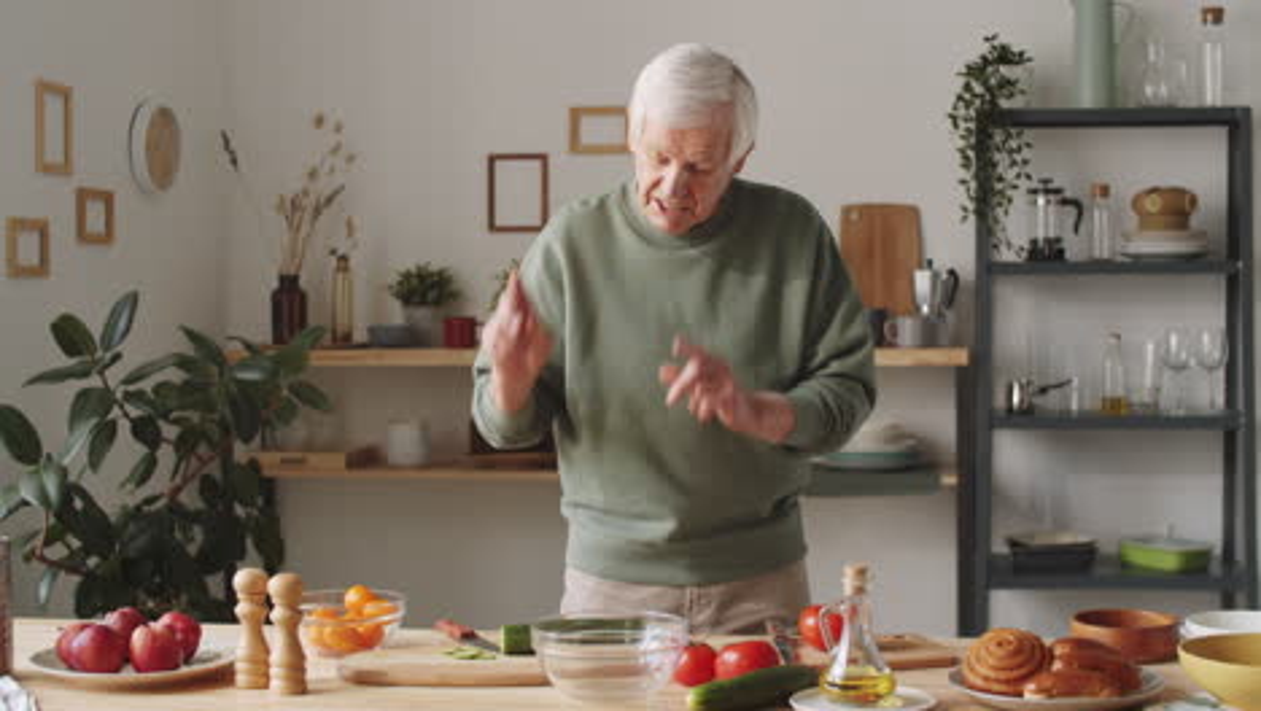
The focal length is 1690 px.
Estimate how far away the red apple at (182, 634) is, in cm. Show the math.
Endpoints: (164, 612), (194, 657)
Real size ≈ 6.9 cm
Size in pixels = √((194 − 164)² + (657 − 612)²) = 54 px
Depth = focal length × real size ÷ size in pixels = 1690 × 6.9 ÷ 54 = 215.9 cm
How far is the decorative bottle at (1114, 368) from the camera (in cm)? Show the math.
Endpoints: (1115, 331), (1115, 415)
Real size ≈ 23.8 cm
Size in pixels = 415 − 331 = 84 px
Depth = focal length × real size ÷ size in pixels = 1690 × 23.8 ÷ 84 = 478.8 cm
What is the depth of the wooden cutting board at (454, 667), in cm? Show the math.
Endpoints: (336, 666), (540, 664)
Real size ≈ 25.5 cm
Size in pixels = √((540 − 336)² + (666 − 664)²) = 204 px
Depth = focal length × real size ÷ size in pixels = 1690 × 25.5 ÷ 204 = 211.2 cm
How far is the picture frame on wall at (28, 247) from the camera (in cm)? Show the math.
Endpoints: (28, 217), (28, 279)
Real size ≈ 15.1 cm
Size in pixels = 279 − 217 = 62 px
Depth = focal length × real size ÷ size in pixels = 1690 × 15.1 ÷ 62 = 411.6 cm
